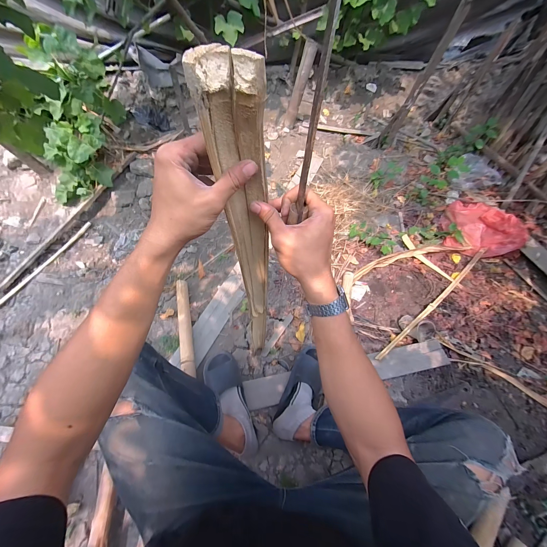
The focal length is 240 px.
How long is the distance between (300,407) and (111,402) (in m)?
0.566

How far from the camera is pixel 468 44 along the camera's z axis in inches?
65.74

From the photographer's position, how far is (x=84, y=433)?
24.5 centimetres

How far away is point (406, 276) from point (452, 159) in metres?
0.723

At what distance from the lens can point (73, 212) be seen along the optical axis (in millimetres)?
1201

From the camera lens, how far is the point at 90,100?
104.7cm

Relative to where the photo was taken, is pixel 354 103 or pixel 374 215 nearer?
pixel 374 215

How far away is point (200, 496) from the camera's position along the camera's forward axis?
414mm

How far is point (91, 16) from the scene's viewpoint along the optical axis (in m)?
1.023

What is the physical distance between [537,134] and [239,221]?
5.459 ft

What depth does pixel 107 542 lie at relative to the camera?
2.017 ft

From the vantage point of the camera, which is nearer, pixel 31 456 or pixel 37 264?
pixel 31 456

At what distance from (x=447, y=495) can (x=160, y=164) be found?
0.670 meters

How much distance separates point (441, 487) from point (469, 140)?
5.900 ft

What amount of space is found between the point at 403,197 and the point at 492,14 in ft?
4.311

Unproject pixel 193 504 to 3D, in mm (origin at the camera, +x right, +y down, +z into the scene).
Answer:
(-137, 396, 409)

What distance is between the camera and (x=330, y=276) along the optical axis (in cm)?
30.3

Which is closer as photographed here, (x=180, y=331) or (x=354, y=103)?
(x=180, y=331)

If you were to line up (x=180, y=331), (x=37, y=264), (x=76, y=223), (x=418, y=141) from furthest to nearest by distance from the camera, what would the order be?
(x=418, y=141), (x=76, y=223), (x=37, y=264), (x=180, y=331)

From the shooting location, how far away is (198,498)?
41.2cm

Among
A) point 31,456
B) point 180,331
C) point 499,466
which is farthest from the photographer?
point 180,331

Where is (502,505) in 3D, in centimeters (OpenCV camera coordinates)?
(61.6, 62.3, 64.1)

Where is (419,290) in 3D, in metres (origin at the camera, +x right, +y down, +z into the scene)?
(0.671, 0.080, 1.096)
